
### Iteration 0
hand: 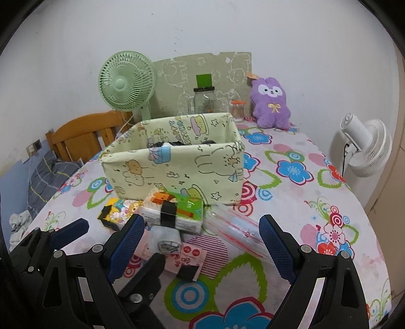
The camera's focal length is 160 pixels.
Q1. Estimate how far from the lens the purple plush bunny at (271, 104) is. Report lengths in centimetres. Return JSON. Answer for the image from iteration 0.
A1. {"answer_cm": 44.4}


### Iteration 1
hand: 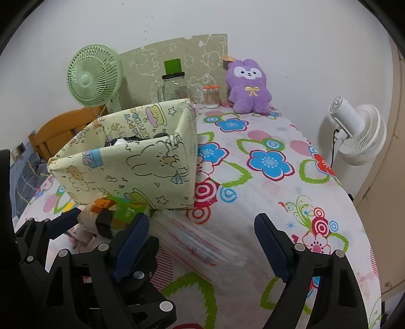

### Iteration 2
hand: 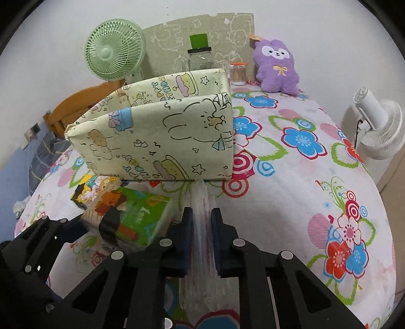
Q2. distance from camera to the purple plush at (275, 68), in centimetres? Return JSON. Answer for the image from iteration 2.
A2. {"answer_cm": 33.2}

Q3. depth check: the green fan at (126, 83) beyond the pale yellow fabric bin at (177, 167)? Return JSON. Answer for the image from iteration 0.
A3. {"answer": true}

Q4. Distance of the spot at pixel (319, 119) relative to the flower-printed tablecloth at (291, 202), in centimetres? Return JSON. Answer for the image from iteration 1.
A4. {"answer_cm": 62.9}

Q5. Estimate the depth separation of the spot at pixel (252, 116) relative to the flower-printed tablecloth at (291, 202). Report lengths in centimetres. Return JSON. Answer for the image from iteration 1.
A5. {"answer_cm": 23.8}

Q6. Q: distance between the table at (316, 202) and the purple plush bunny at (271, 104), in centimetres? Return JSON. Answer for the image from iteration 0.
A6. {"answer_cm": 37.4}

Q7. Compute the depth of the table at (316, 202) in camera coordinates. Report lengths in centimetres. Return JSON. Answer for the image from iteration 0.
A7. {"answer_cm": 19.6}

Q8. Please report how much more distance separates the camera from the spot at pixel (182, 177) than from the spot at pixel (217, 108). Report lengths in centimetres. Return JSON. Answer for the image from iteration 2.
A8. {"answer_cm": 6.1}

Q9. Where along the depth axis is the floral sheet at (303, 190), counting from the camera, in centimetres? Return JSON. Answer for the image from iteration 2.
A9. {"answer_cm": 14.7}

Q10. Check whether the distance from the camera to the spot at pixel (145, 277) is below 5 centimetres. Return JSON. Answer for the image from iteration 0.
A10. {"answer": false}

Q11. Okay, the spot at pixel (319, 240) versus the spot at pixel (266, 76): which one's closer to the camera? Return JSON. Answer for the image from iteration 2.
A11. {"answer": "spot at pixel (319, 240)"}

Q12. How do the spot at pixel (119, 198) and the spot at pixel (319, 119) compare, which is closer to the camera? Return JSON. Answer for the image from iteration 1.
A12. {"answer": "spot at pixel (119, 198)"}

